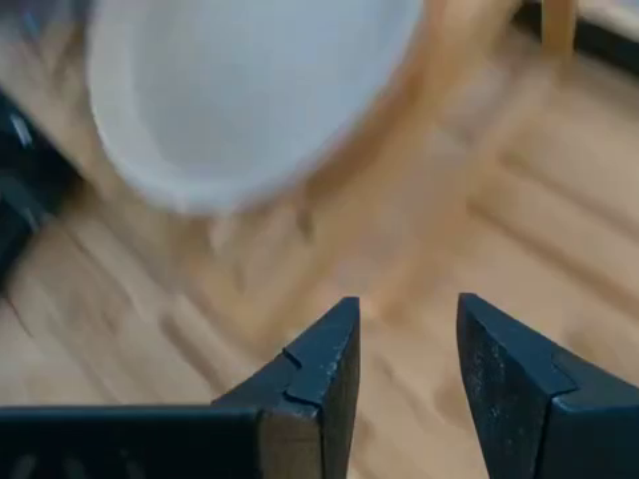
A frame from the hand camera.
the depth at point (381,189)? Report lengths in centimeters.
The camera is 19.1 centimeters from point (381,189).
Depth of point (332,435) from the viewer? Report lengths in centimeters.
6.4 centimeters.
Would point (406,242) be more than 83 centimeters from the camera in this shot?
No
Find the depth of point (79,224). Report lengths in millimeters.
It's 527 millimeters away.
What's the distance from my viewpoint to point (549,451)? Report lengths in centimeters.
Somewhere near 5.8 centimeters.
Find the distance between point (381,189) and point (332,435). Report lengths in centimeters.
I'd say 14.0 centimeters.
